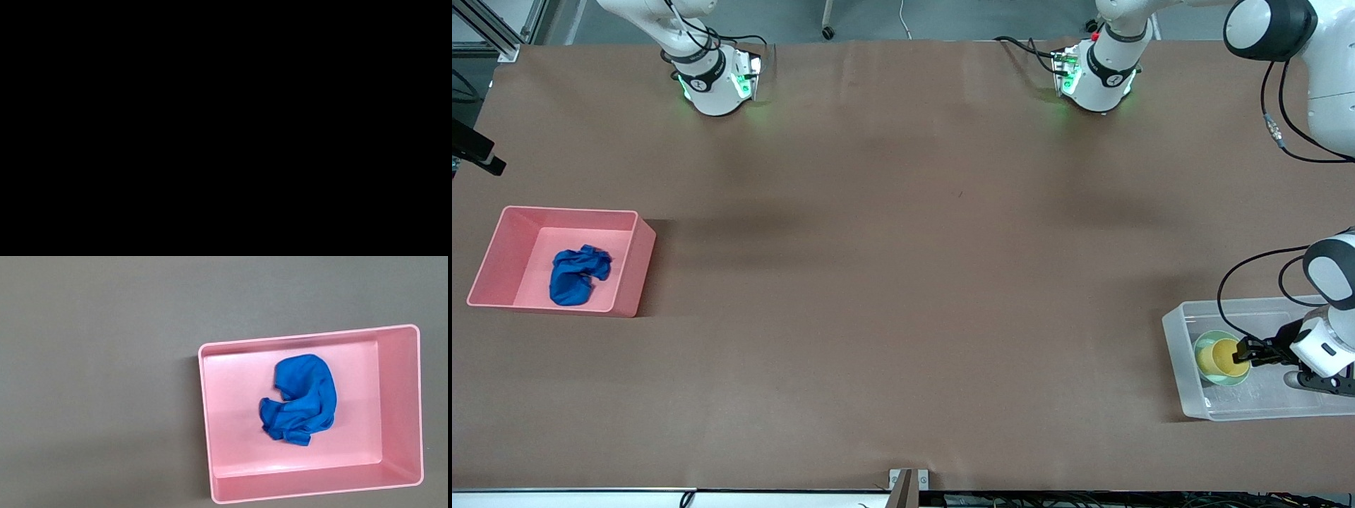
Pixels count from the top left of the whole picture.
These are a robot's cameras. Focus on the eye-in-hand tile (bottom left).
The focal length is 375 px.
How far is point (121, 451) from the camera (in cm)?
65.7
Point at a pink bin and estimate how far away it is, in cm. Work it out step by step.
Position in the image: (306, 488)
Edges: (205, 424), (421, 404)
Apparent size = √((421 - 205)² + (424 - 404)²) = 217 px
Real size ≈ 33.2 cm
Depth = focal length · real size / apparent size = 375 · 33.2 / 217 = 57.4 cm
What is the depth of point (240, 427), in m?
0.648
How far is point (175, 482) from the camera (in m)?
0.662
